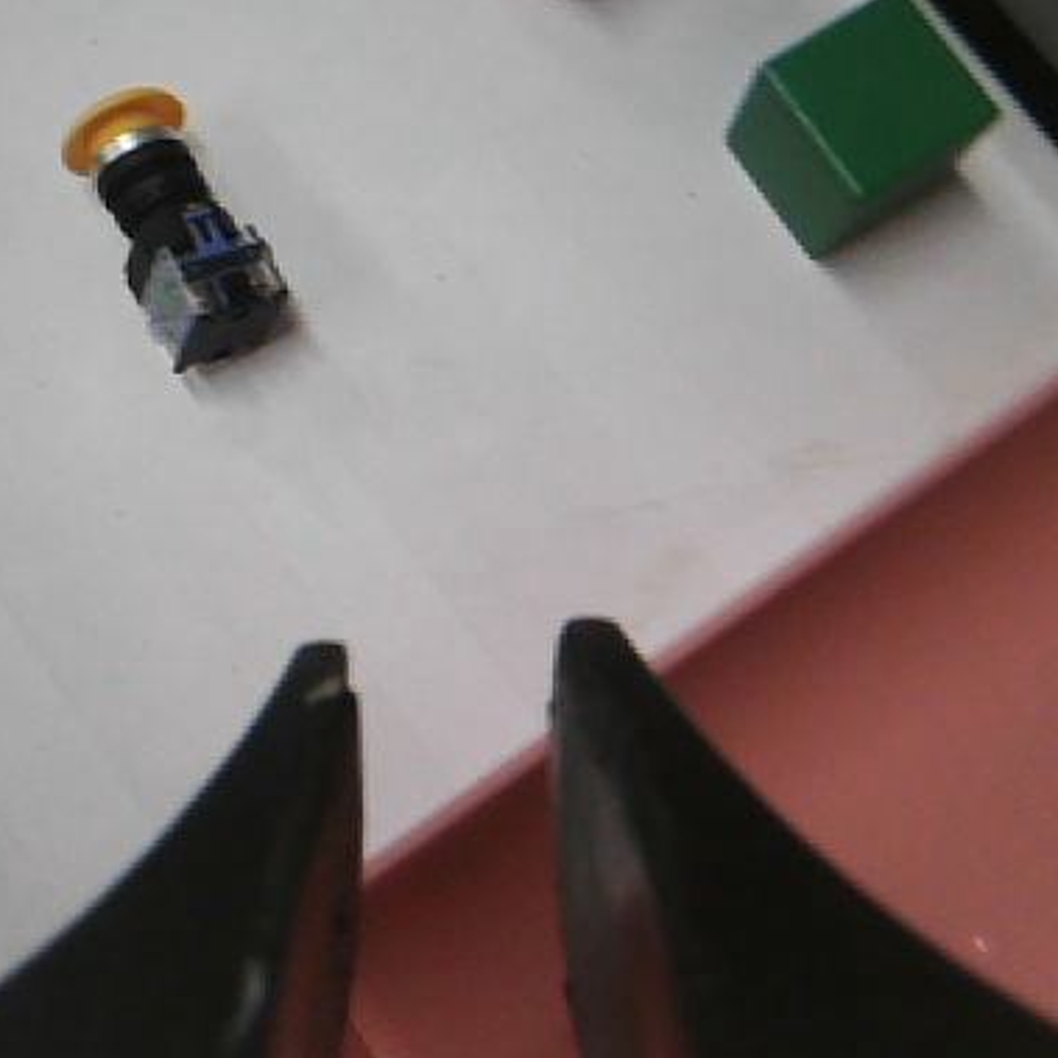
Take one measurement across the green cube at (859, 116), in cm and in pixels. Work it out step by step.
Physical size ≈ 6.4 cm
Edges: (763, 189), (951, 49)
Size in the image = sqrt((951 - 763)^2 + (189 - 49)^2) = 234 px
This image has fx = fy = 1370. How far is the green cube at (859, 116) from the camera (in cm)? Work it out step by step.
Distance = focal length * physical size / size in the image = 1370 * 6.4 / 234 = 37.5 cm
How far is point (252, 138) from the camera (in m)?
0.428
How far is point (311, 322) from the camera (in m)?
0.414
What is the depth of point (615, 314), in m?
0.415
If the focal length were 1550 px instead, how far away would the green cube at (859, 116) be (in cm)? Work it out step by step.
Distance = focal length * physical size / size in the image = 1550 * 6.4 / 234 = 42.4 cm
